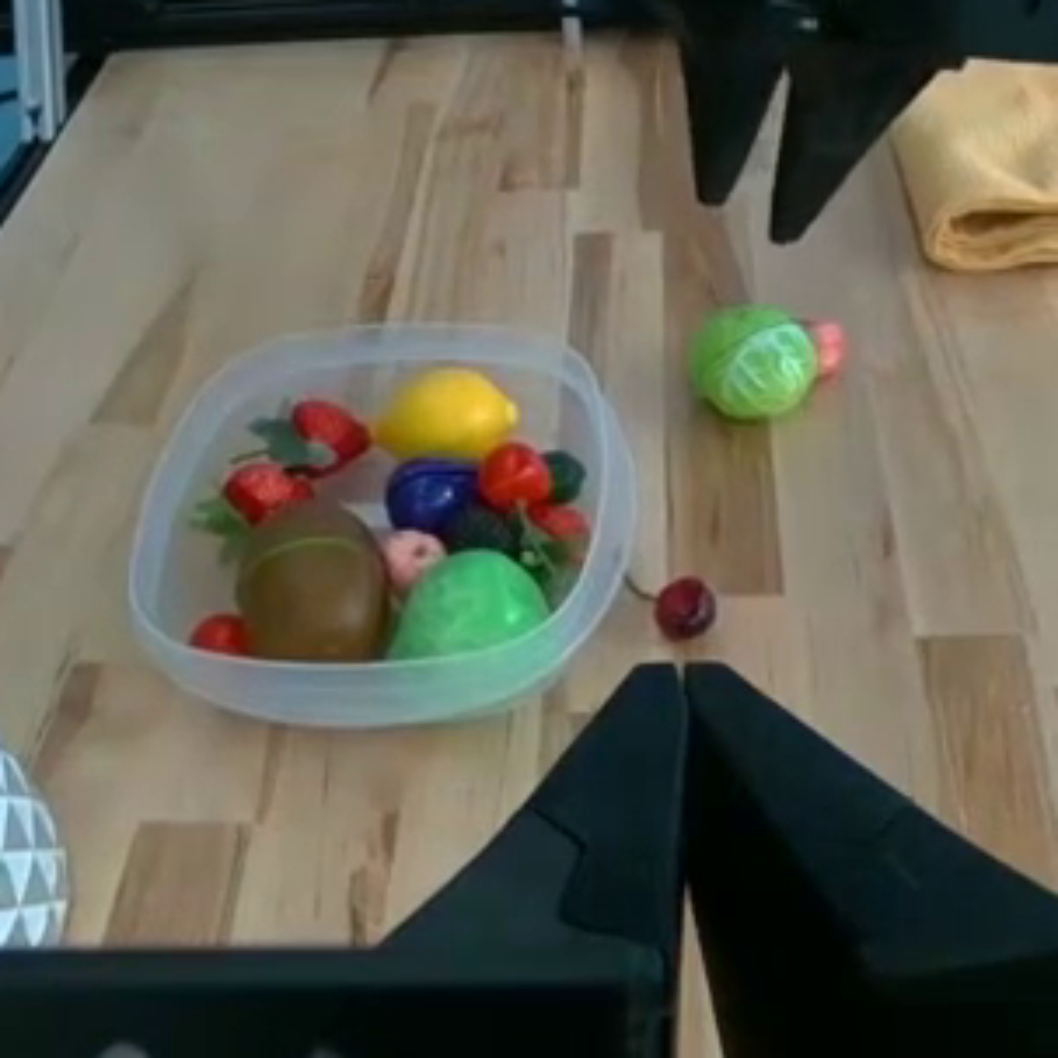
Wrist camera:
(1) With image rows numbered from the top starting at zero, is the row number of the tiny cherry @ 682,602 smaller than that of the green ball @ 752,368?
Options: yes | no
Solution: no
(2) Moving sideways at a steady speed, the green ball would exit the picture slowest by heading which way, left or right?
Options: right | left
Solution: left
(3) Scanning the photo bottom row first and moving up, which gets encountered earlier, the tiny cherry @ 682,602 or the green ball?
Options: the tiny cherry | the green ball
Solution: the tiny cherry
